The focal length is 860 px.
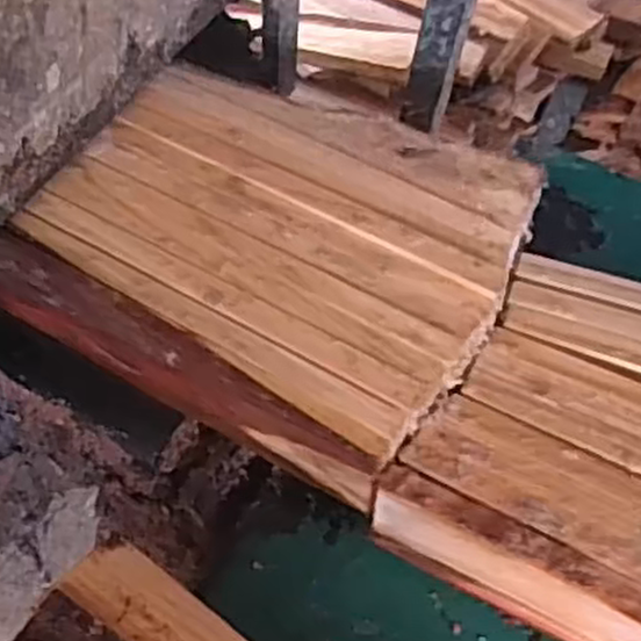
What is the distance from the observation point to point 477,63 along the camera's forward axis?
104.1cm

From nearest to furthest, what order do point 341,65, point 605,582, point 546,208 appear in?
point 605,582 < point 546,208 < point 341,65

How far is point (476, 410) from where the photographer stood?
54.6 centimetres

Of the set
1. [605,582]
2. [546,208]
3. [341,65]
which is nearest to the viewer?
[605,582]

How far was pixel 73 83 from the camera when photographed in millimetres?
532

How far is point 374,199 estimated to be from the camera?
23.39 inches

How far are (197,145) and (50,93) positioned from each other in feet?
0.394

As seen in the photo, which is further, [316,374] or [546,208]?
[546,208]

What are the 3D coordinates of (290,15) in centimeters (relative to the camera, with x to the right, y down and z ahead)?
(-2.9, -26.3, 76.9)

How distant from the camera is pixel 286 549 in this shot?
1.838 ft

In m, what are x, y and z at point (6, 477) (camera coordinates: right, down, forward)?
(-0.242, 0.121, 0.631)

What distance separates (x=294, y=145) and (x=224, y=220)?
0.278 ft

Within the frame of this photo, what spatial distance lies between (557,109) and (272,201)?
1.065 m

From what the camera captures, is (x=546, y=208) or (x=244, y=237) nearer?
(x=244, y=237)

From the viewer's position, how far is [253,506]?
22.60 inches

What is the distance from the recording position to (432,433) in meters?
0.532

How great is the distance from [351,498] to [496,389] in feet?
0.368

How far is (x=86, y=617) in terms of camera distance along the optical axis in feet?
1.453

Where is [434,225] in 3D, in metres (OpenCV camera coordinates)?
(0.072, -0.061, 0.587)

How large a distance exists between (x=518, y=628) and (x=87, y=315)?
331mm

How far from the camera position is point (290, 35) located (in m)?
0.785

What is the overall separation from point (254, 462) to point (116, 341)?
131mm

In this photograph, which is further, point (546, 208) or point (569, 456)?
point (546, 208)
